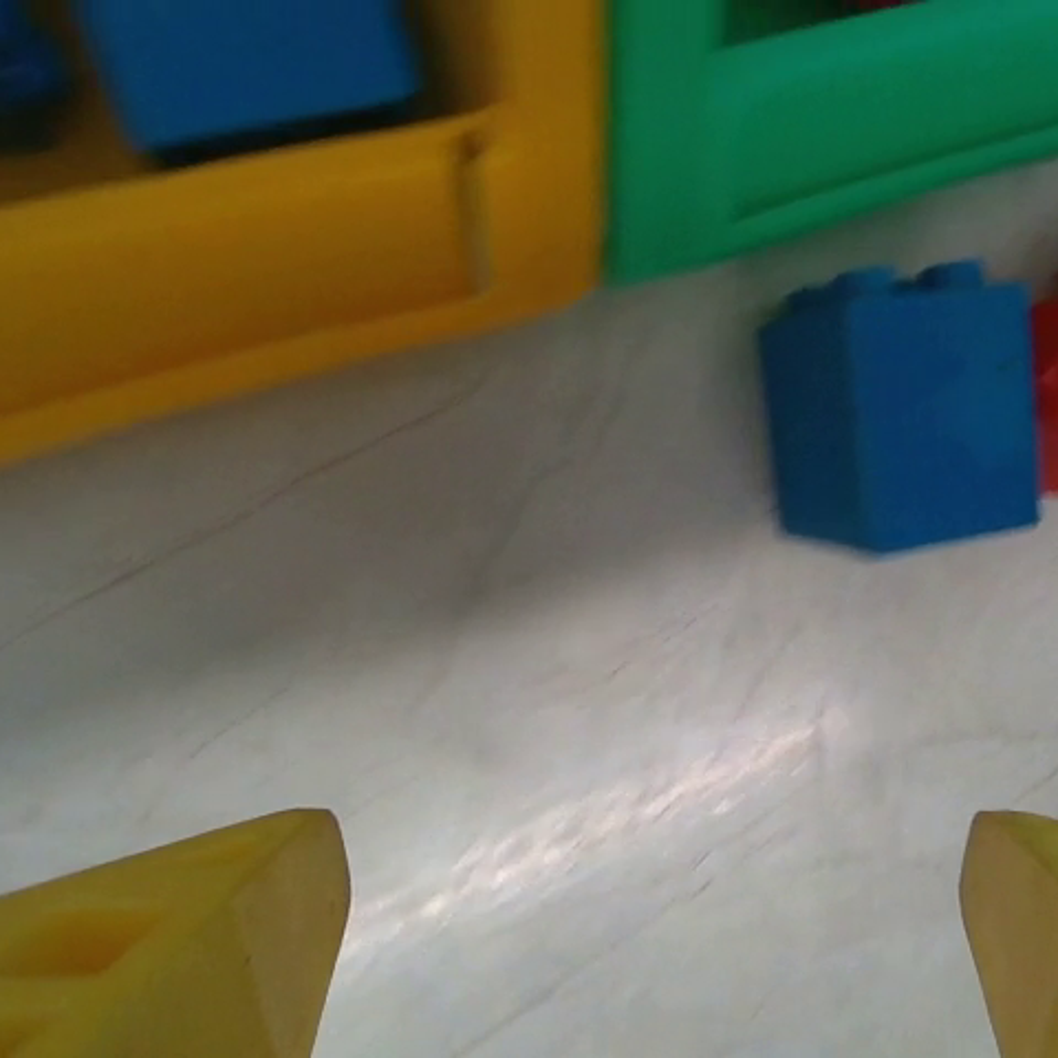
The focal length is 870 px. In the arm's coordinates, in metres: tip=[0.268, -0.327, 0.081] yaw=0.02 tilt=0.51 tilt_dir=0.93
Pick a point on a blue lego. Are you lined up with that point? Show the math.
Blue lego: pixel (898, 380)
Spot straight below the gripper: (541, 716)
Error right in the image ≈ 0.047 m
Error up in the image ≈ 0.054 m
Image right, in the arm's axes = (cos(yaw), sin(yaw)) = (cos(0.02), sin(0.02)) = (1.000, 0.020)
Image up, in the arm's axes = (-sin(yaw), cos(yaw)) = (-0.020, 1.000)
Move = error right × image right + error up × image up = 0.047 × (1.000, 0.020) + 0.054 × (-0.020, 1.000) = (0.046, 0.055) m
New position = tip + move = (0.268, -0.327) + (0.046, 0.055) = (0.314, -0.272) m
Distance to move = √(0.046² + 0.055²) = 0.072 m
Lined up (within 0.02 m)? 0.072 ≥ 0.02, so no
